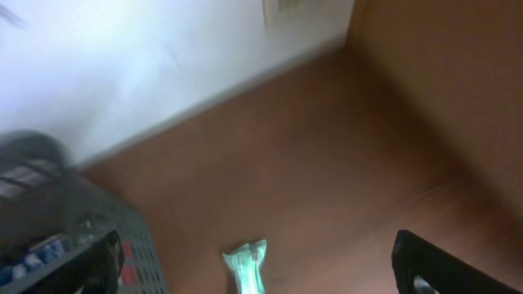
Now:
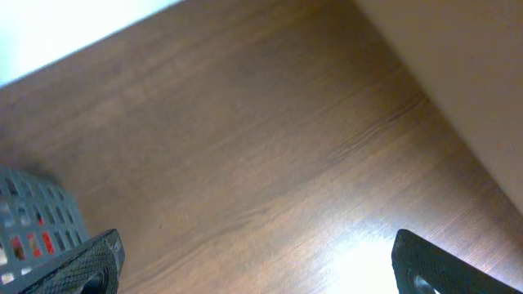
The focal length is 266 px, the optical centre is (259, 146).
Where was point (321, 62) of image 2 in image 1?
[362, 132]
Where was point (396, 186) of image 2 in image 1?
hidden
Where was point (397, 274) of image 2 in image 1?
on the gripper
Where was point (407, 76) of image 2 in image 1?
[448, 146]
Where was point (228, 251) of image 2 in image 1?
out of view
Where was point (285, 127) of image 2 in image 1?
[327, 189]
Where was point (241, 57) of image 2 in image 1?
[291, 126]
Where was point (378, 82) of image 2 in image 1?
[418, 151]
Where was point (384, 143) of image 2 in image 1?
[425, 210]
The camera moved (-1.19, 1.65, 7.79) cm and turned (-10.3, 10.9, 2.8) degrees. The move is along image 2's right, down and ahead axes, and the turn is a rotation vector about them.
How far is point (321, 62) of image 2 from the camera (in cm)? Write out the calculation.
Same point in image 1: (362, 132)
Lens distortion: small
Without the rotation = (362, 132) rotated by (10.3, -10.9, -2.8) degrees = (307, 81)
Parallax in y = 81 - 62 = 19 px
Pixels from centre = 81 - 146 = -65 px
Depth = (focal length * move down - pixels from centre * move ahead) / parallax = (266 * 1.65 - (-65) * 7.79) / 19 = (438.9 - (-506.35)) / 19 = 945.25 / 19 = 49.8 cm
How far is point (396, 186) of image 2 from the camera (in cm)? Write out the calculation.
Same point in image 1: hidden, so can't triangulate
Depth by eye: about 46.0 cm
